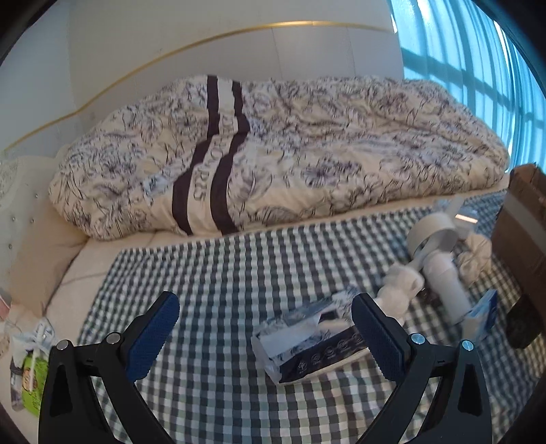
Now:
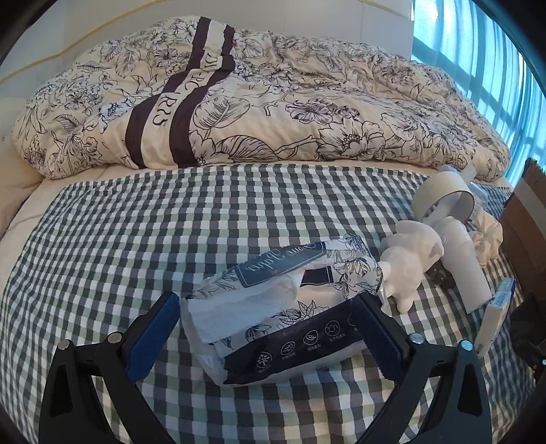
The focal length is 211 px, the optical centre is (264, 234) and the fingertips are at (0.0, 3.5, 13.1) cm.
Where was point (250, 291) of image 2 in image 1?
[291, 329]
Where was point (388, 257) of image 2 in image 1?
[381, 294]
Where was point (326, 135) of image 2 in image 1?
[335, 195]
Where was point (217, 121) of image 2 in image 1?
[248, 196]
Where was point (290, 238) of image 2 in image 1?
[315, 287]
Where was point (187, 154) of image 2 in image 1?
[228, 223]
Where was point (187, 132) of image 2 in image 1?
[225, 205]
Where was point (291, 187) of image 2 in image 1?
[313, 245]
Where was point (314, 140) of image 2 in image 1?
[326, 202]
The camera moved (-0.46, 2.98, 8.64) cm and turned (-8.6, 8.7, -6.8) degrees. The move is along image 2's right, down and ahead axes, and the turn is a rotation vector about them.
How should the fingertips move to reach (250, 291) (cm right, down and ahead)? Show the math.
Match in image 1: (291, 329)
Lens distortion: small
Corrected for the turn = (291, 329) rotated by (8.6, -8.7, 6.8) degrees = (249, 293)
Disparity in y = 293 − 291 = 2 px, too small to triangulate
Depth by eye ≈ 9.8 cm
Right of the camera = (x − centre x) × depth / focal length = (250 − 264) × 9.8 / 211 = -0.7 cm
Down from the camera = (y − centre y) × depth / focal length = (291 − 234) × 9.8 / 211 = 2.6 cm
From the fingertips = (right, down, depth) − fingertips = (-0.7, 2.6, 9.8) − (0.0, 3.5, 13.1) = (-0.7, -0.9, -3.3) cm
Between the fingers? maybe
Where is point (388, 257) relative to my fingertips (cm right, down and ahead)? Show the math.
Match in image 1: (381, 294)
Lens distortion: too large to triangulate
Depth by eye ≈ 13.9 cm
Right of the camera ≈ 9.3 cm
Down from the camera ≈ 1.8 cm
From the fingertips = (right, down, depth) − fingertips = (9.3, 1.8, 13.9) − (0.0, 3.5, 13.1) = (9.3, -1.7, 0.8) cm
Between the fingers? no
